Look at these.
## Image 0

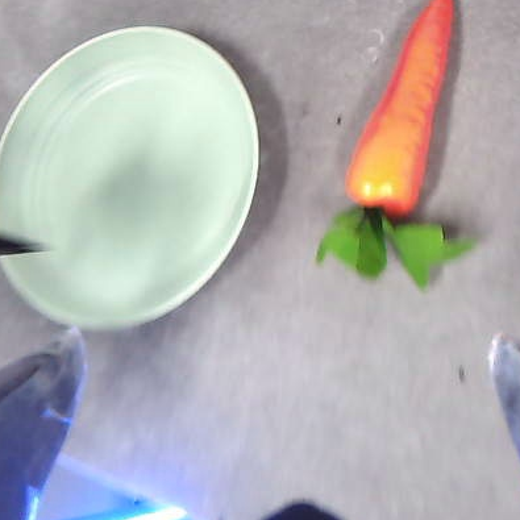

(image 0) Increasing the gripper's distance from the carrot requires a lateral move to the left.
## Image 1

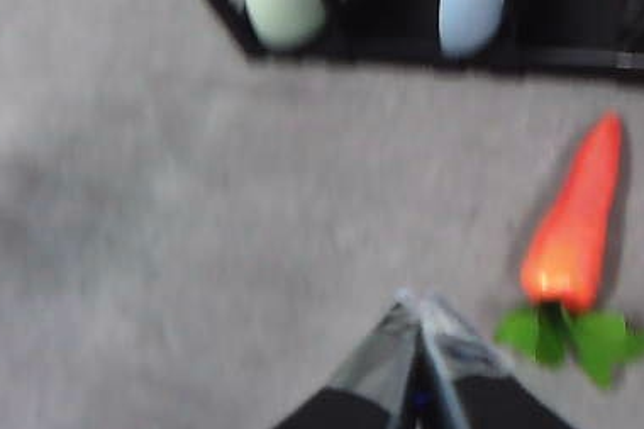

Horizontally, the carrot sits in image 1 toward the right.
